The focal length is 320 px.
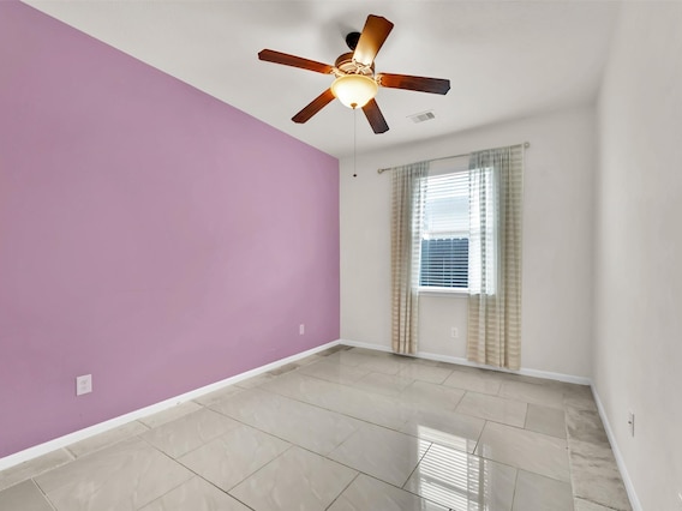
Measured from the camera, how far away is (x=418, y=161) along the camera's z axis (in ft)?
12.9

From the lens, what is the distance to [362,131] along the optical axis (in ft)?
11.9

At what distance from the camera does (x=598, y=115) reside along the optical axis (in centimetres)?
267

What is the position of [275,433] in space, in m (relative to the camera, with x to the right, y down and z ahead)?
(-0.45, 1.24, 2.23)

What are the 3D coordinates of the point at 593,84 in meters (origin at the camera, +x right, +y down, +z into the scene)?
(2.16, -1.46, 2.59)

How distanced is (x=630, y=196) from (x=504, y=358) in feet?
7.27

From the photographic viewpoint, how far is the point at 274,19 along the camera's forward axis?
2014 millimetres

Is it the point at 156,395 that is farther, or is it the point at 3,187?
the point at 156,395

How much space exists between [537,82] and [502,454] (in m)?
2.85

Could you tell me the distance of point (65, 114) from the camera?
214 centimetres

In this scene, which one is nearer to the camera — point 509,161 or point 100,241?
point 100,241

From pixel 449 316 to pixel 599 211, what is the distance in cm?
181

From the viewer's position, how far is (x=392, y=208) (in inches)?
163

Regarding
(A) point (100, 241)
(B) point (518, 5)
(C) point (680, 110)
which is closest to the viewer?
(C) point (680, 110)

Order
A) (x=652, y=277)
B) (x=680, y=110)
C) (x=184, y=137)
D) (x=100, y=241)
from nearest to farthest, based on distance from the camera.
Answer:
(x=680, y=110) < (x=652, y=277) < (x=100, y=241) < (x=184, y=137)

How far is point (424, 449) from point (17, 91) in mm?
3263

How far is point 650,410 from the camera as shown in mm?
1254

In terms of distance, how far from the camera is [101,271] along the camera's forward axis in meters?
2.29

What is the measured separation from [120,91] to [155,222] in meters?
0.96

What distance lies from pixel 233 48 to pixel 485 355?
365cm

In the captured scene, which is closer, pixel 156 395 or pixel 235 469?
pixel 235 469

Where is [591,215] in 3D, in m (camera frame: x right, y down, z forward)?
(2.41, -0.39, 2.92)

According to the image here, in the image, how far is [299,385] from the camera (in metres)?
3.07
